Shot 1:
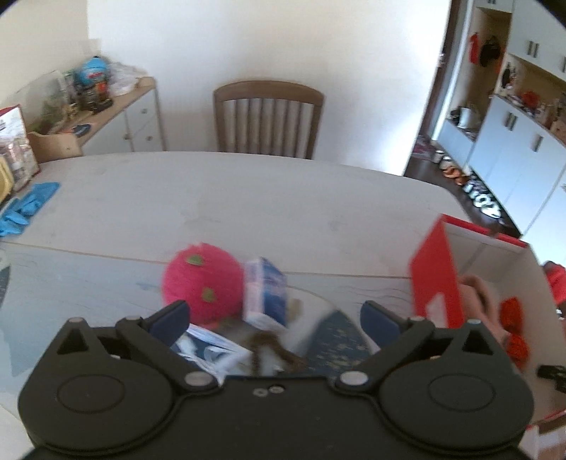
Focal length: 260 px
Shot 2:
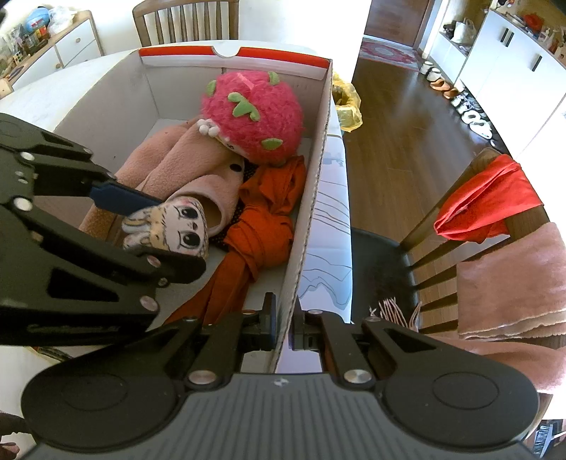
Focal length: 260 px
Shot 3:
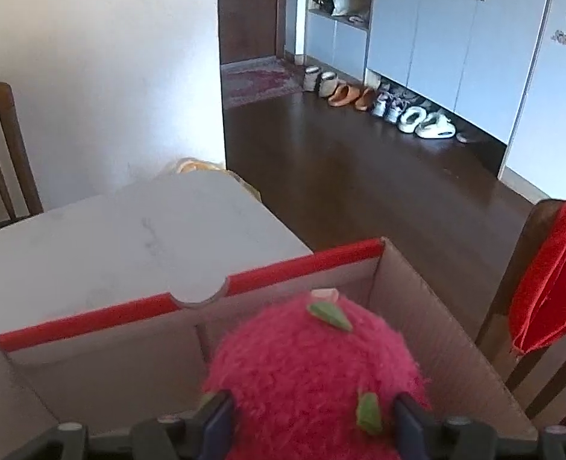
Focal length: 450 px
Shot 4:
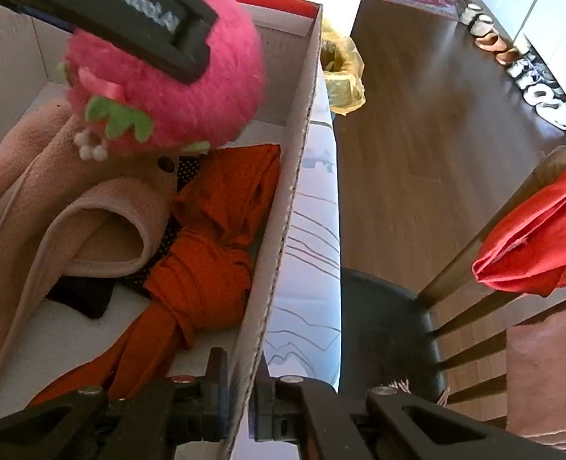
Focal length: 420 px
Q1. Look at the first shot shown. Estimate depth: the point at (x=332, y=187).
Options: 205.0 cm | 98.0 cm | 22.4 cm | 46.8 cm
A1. 46.8 cm

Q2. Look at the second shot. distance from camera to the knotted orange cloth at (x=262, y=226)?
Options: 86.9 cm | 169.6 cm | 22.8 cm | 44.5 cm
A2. 22.8 cm

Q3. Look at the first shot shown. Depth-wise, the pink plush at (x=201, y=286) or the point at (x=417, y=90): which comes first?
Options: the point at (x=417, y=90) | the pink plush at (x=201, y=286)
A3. the pink plush at (x=201, y=286)

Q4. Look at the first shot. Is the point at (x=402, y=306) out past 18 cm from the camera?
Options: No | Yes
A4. Yes

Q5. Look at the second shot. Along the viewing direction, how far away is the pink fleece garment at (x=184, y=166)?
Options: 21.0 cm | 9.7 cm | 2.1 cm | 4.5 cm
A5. 21.0 cm

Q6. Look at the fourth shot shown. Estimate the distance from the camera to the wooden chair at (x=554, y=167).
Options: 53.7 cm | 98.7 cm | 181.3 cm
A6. 53.7 cm

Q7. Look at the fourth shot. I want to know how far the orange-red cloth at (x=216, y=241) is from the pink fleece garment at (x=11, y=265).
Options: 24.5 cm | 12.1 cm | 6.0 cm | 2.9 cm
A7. 12.1 cm

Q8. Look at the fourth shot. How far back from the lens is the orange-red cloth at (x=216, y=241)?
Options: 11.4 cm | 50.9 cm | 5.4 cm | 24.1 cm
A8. 24.1 cm

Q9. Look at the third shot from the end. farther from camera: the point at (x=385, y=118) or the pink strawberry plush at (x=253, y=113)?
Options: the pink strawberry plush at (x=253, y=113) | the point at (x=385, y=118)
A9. the point at (x=385, y=118)

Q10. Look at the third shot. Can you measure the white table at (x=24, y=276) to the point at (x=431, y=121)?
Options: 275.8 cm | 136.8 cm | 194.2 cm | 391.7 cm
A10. 194.2 cm

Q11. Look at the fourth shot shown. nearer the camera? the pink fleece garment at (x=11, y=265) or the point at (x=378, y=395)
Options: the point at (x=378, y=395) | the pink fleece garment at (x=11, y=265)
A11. the point at (x=378, y=395)

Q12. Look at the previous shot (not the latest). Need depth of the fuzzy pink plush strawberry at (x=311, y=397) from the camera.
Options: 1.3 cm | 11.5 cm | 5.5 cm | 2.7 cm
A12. 11.5 cm

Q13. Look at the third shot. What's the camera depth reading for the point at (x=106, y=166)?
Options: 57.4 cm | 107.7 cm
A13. 107.7 cm

